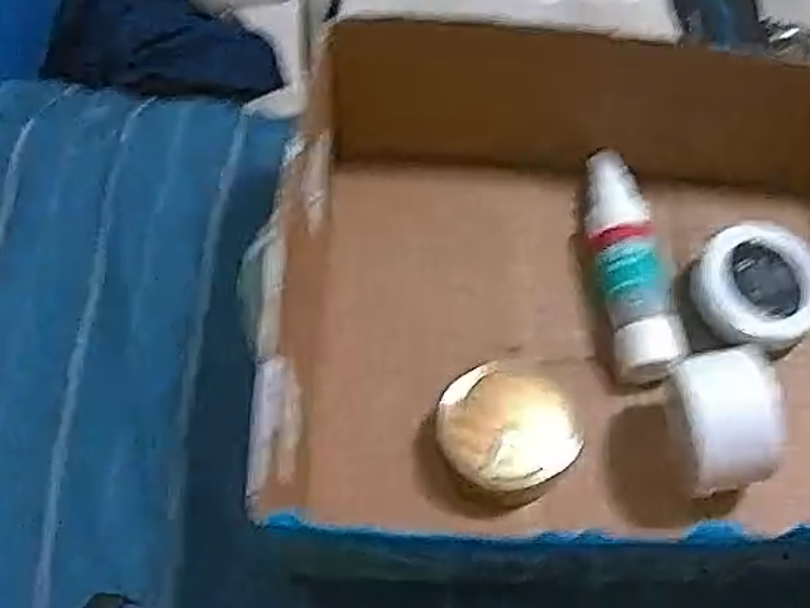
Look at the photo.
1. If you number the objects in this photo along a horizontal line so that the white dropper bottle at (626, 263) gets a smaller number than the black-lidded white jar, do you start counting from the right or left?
left
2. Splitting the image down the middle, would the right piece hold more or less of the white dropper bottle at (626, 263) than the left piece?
more
